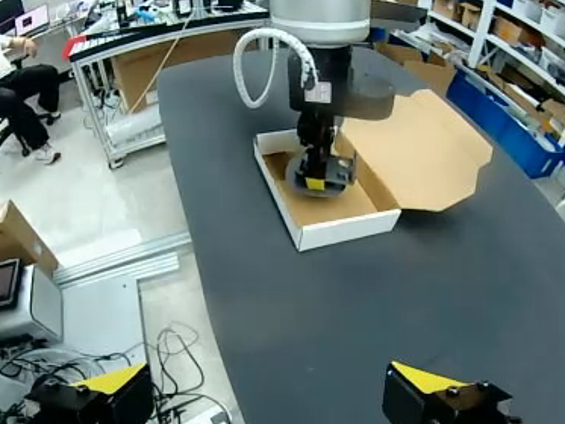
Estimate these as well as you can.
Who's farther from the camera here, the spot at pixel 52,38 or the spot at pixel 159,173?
spot at pixel 52,38
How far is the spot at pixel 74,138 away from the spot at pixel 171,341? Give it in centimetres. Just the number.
171.2
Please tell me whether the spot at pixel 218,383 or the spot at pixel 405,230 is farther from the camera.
spot at pixel 218,383
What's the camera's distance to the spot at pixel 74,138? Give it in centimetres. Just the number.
188.5
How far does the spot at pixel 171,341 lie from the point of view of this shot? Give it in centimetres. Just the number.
101.5
